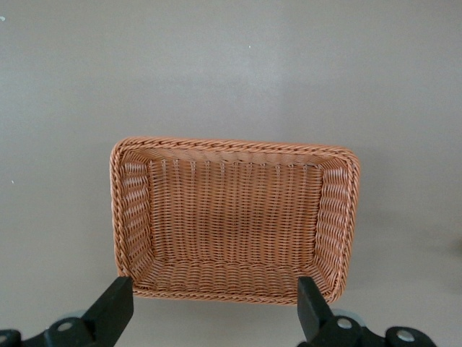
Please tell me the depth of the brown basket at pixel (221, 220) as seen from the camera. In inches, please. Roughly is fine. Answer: Looks like 18 inches.
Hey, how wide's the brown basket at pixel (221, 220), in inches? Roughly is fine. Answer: I'd put it at 10 inches.
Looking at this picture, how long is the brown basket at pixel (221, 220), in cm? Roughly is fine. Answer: Roughly 34 centimetres at its longest.
